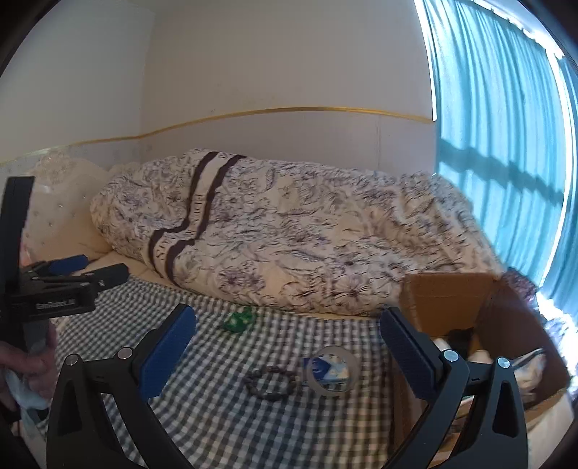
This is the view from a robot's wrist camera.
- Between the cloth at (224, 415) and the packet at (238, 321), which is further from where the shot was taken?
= packet
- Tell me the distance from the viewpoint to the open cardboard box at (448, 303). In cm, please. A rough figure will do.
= 31
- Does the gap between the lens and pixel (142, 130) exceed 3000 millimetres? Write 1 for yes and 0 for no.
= 0
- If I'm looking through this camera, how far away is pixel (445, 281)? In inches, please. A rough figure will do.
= 12
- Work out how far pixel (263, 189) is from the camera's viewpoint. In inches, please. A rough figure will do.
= 31
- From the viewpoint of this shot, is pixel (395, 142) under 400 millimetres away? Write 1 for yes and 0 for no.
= 0
